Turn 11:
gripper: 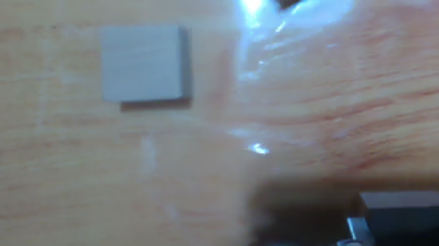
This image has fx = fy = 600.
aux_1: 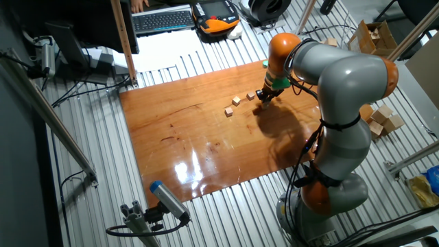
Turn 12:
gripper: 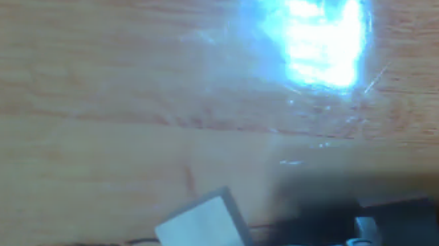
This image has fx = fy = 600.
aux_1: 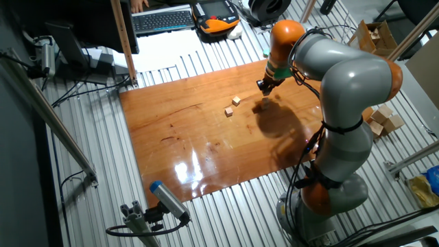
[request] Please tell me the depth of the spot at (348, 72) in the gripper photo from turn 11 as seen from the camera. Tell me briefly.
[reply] About 25.9 cm.
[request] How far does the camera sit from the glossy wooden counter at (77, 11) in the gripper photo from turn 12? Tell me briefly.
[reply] Somewhere near 28.8 cm.
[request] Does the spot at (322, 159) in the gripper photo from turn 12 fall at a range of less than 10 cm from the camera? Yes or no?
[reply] No
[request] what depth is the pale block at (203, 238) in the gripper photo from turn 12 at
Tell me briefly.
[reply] I'd estimate 25.3 cm.
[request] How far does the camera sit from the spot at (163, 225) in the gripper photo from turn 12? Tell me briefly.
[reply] It's 25.5 cm away.
